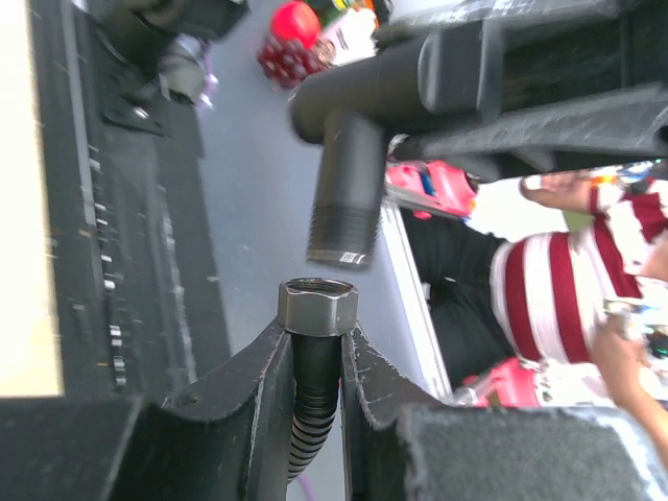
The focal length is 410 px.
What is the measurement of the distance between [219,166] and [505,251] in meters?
0.861

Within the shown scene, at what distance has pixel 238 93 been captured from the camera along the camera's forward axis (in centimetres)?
55.4

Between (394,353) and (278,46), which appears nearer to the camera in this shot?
(278,46)

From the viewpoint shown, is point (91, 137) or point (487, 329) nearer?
point (91, 137)

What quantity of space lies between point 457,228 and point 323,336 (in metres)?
1.076

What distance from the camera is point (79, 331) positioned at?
31.9 centimetres

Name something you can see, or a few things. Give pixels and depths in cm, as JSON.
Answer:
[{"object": "thin dark ribbed flexible hose", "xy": [311, 407], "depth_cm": 12.3}]

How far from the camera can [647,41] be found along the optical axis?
13.1cm

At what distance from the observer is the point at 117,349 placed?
334 mm

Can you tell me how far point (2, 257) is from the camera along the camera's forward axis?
0.968ft

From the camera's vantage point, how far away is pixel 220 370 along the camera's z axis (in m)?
0.091

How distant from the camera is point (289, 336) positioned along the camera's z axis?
119 millimetres

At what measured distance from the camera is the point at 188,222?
1.389 ft

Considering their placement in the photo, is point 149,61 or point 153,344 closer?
point 153,344

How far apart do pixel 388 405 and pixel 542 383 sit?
96.2 centimetres

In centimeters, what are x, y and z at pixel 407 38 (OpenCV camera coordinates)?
(1.7, -5.6, 10.5)

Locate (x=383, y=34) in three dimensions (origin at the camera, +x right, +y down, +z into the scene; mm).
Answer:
(11, -58, 107)
